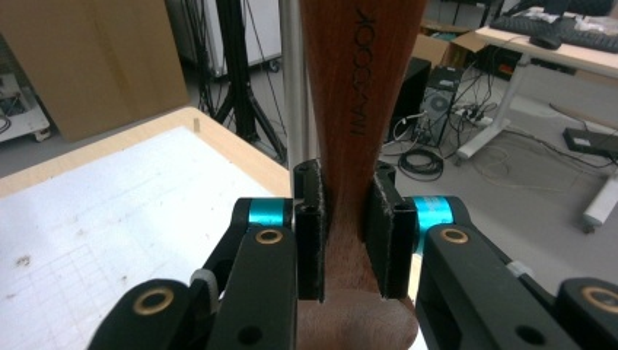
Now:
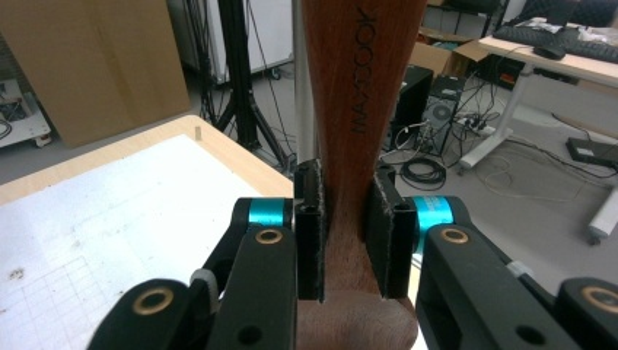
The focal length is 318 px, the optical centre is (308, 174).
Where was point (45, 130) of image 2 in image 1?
[45, 124]
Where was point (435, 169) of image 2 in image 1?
[432, 160]
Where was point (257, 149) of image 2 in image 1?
[255, 141]
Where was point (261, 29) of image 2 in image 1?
[259, 22]
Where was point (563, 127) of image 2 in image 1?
[560, 117]
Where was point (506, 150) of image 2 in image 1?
[503, 141]
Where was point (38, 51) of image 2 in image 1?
[35, 45]
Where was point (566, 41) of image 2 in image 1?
[562, 31]
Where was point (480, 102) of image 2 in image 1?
[477, 93]
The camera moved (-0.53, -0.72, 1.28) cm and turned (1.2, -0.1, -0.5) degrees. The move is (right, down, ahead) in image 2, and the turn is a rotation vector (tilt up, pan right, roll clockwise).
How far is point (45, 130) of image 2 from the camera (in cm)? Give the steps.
Same point in image 1: (45, 124)
Lens distortion: small
Without the rotation = (45, 124) rotated by (-1.2, 0.1, 0.5) degrees = (47, 129)
Shift in x = 47 − 45 = 2 px, too small to triangulate
Estimated depth ≈ 173.4 cm
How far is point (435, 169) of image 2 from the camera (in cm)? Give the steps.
Same point in image 1: (432, 160)
Lens distortion: small
Without the rotation = (432, 160) rotated by (-1.2, 0.1, 0.5) degrees = (433, 168)
Shift in x = 433 − 435 = -2 px, too small to triangulate
Estimated depth ≈ 163.5 cm
